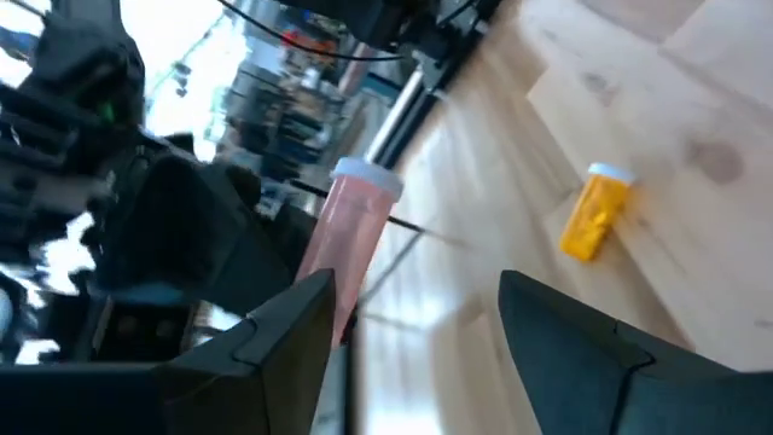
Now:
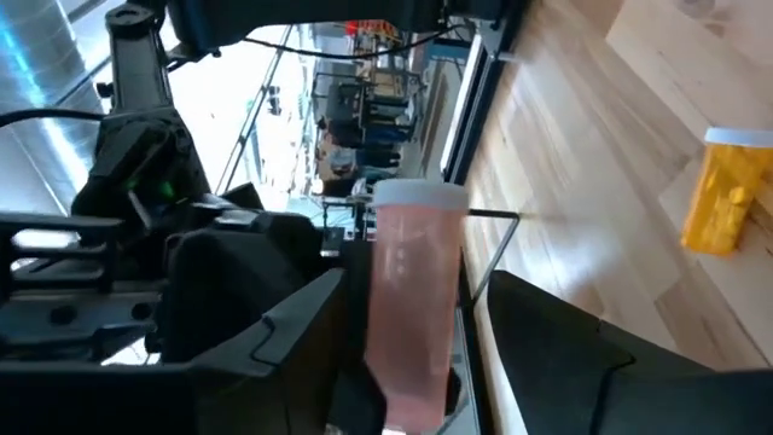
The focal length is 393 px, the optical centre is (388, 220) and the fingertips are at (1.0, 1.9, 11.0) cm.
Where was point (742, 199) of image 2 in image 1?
[603, 222]
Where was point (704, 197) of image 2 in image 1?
[579, 215]
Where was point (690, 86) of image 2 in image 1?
[582, 140]
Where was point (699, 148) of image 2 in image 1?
[580, 184]
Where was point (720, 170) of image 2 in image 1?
[592, 199]
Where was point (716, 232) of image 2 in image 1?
[583, 243]
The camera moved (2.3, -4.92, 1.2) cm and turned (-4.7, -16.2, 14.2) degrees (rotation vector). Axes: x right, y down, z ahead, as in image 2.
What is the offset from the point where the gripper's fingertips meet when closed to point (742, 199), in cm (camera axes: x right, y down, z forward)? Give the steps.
Same point in image 1: (603, 222)
Lens distortion: small
Without the rotation = (603, 222) rotated by (4.7, 16.2, -14.2) degrees = (769, 104)
Shift in y = 104 - 199 = -95 px
Pixels from centre = 104 - 220 = -116 px
Depth = (focal length * move down - pixels from centre * move ahead) / shift = (393 * (-4.92) - (-116) * 1.2) / (-95) = (-1933.56 - (-139.2)) / (-95) = -1794.36 / (-95) = 18.9 cm
Right of the camera ≈ 17.3 cm
Down from the camera ≈ -1.0 cm
Offset = (right, down, depth) - fingertips = (17.3, -1.0, 18.9) - (1.0, 1.9, 11.0) = (16.3, -2.9, 7.9) cm
If I closed now, would that point be between the fingertips? no
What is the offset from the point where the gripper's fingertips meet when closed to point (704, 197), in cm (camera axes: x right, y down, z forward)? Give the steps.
Same point in image 1: (579, 215)
Lens distortion: small
Without the rotation = (579, 215) rotated by (4.7, 16.2, -14.2) degrees = (731, 105)
Shift in y = 105 - 197 = -92 px
Pixels from centre = 105 - 220 = -115 px
Depth = (focal length * move down - pixels from centre * move ahead) / shift = (393 * (-4.92) - (-115) * 1.2) / (-92) = (-1933.56 - (-138)) / (-92) = -1795.56 / (-92) = 19.5 cm
Right of the camera ≈ 15.9 cm
Down from the camera ≈ -1.2 cm
Offset = (right, down, depth) - fingertips = (15.9, -1.2, 19.5) - (1.0, 1.9, 11.0) = (14.9, -3.1, 8.5) cm
If I closed now, would that point be between the fingertips? no
